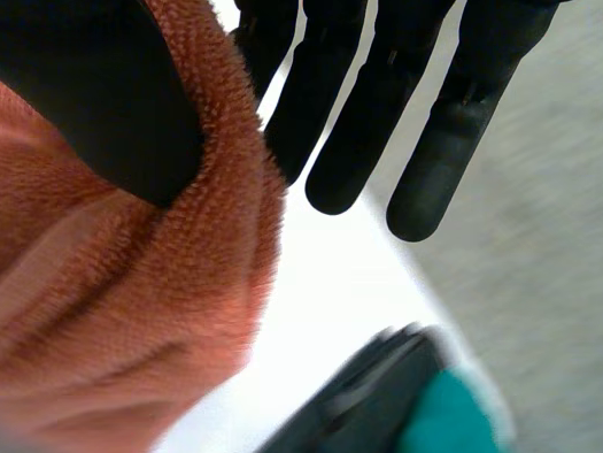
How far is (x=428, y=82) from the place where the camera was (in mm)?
608

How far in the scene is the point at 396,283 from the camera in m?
0.601

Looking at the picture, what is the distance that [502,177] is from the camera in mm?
596

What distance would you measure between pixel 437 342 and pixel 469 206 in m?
0.264

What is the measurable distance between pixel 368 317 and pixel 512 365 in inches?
11.20

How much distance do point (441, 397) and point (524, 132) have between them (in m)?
0.366

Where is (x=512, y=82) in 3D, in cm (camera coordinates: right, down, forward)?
(25.8, -17.6, 56.6)

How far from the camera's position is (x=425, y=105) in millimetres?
618

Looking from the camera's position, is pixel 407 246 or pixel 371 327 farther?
pixel 407 246

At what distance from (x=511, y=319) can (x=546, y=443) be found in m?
0.187

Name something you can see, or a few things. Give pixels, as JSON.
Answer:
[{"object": "bunched orange towel", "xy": [83, 298]}]

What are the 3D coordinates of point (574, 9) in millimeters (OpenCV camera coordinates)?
(306, -243, 522)

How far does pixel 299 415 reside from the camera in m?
0.338

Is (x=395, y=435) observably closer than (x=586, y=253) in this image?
Yes

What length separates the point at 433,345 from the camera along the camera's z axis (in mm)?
412

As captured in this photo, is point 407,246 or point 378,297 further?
point 407,246

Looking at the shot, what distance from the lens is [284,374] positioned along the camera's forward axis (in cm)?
35.5

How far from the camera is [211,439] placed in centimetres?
27.8
